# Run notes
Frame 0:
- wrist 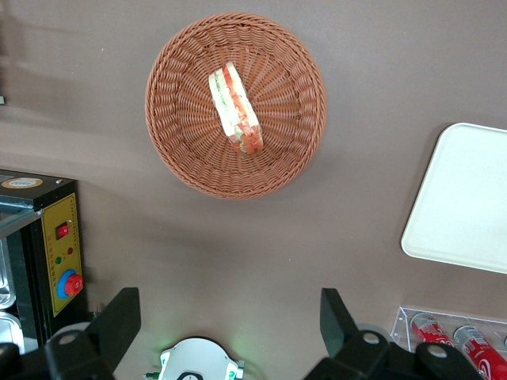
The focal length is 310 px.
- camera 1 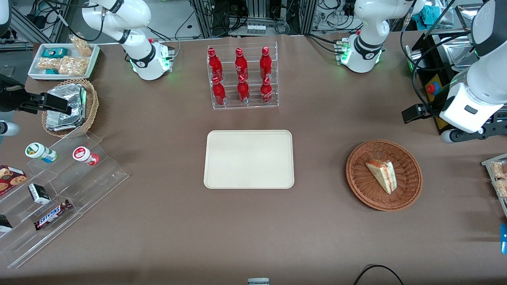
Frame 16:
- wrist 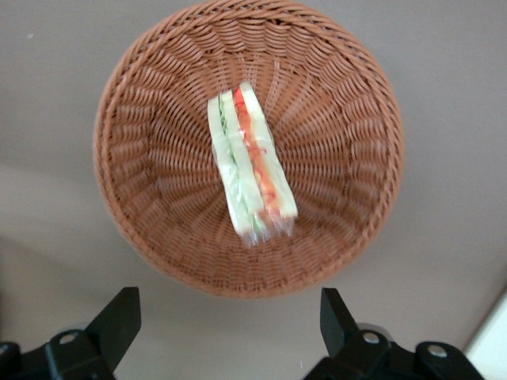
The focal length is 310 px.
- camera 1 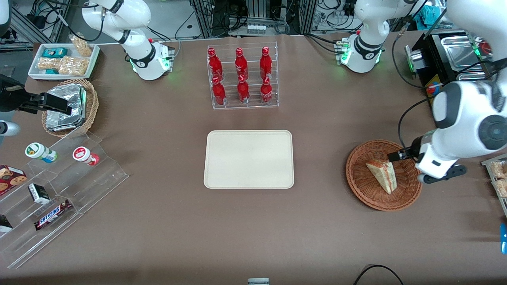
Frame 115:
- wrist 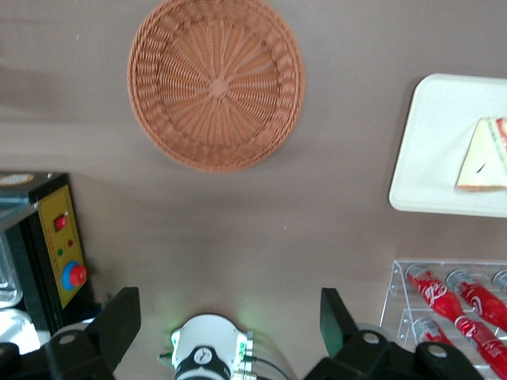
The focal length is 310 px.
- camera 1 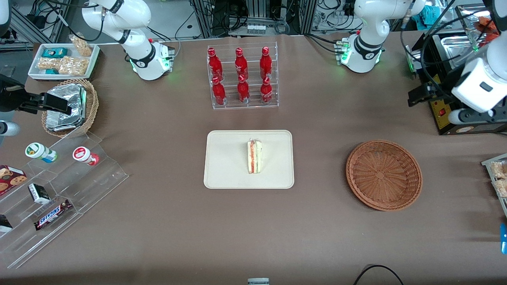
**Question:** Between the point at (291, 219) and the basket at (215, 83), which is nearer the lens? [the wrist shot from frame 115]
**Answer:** The basket at (215, 83)

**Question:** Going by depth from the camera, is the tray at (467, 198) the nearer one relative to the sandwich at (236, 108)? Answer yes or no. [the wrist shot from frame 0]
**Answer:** No

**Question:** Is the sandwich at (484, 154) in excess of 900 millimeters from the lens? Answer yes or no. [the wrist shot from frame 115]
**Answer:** No

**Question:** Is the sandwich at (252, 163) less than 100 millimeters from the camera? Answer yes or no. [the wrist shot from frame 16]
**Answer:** No

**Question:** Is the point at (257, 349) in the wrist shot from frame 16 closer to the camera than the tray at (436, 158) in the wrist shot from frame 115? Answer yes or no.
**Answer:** Yes

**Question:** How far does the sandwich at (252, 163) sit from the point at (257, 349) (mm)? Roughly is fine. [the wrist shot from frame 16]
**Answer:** 312 millimeters

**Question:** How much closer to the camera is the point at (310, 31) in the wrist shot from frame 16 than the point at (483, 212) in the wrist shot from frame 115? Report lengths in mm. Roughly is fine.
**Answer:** 395 millimeters

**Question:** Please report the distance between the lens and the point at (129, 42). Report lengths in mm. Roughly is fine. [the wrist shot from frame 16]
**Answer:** 312 millimeters

